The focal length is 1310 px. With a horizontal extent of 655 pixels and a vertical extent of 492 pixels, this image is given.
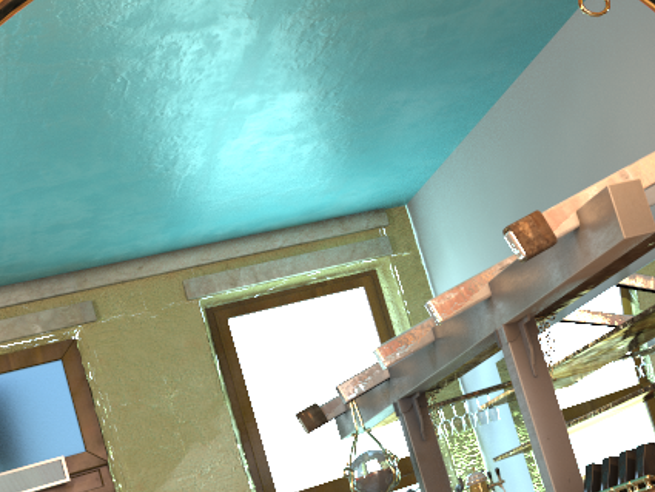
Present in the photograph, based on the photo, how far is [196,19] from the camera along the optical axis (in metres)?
7.84

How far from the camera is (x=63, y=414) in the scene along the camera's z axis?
482 inches

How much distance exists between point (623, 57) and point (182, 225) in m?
4.52

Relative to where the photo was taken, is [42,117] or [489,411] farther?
[489,411]

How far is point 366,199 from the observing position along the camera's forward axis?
12.6 metres

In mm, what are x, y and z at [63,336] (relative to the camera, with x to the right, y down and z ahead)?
(-2005, 742, 12332)

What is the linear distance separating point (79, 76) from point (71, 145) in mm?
1139

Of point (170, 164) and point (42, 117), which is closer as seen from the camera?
point (42, 117)

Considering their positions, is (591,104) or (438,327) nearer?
(438,327)

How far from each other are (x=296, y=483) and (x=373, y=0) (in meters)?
5.53

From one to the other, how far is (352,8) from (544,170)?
250 cm

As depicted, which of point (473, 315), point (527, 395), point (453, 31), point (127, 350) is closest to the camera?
point (527, 395)

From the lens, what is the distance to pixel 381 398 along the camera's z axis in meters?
9.77

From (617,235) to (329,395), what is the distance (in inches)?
276

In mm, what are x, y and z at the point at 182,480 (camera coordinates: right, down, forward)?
(-1079, 1940, 12095)

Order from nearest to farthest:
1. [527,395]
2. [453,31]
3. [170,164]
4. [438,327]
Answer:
[527,395] < [438,327] < [453,31] < [170,164]

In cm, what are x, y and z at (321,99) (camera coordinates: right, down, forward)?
(-5, -100, 960)

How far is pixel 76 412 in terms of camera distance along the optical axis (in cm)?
1222

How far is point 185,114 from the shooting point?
30.5 ft

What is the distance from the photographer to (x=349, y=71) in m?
9.19

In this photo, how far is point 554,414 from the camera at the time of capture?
7.26 m

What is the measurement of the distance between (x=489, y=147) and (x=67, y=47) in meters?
4.01

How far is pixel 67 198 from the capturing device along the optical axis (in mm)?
10374
